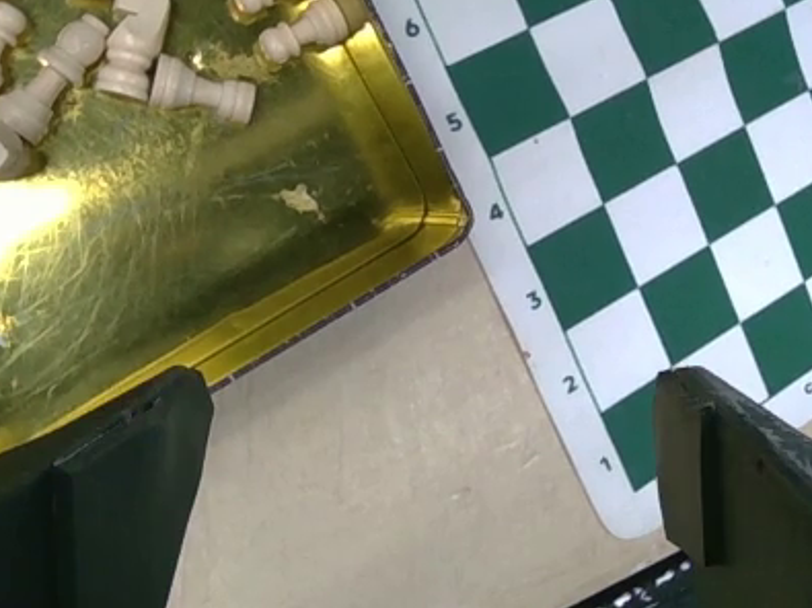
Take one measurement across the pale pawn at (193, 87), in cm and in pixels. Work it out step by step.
True size ≈ 3.1 cm
Edge pixels: (152, 78), (254, 101)
Apparent size = √((254 - 152)² + (101 - 78)²) = 105 px
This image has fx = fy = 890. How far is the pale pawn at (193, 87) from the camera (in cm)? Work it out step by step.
Distance = focal length × true size / apparent size = 890 × 3.1 / 105 = 26.3 cm
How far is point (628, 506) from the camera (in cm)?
35.7
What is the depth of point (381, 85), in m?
0.289
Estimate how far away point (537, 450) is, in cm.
34.3
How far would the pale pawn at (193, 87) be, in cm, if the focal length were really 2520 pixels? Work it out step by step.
Distance = focal length × true size / apparent size = 2520 × 3.1 / 105 = 74.4 cm
